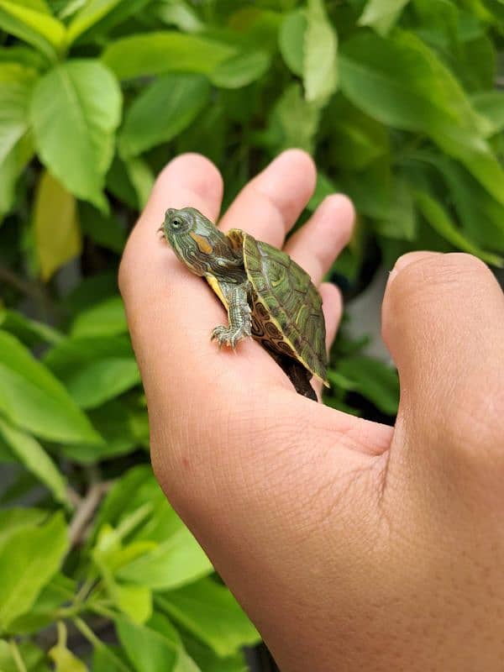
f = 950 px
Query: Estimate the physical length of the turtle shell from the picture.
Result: around 3.7 cm
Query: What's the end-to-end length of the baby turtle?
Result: It's about 4.9 cm long.
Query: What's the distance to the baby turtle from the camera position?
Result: Somewhere near 19.5 cm.
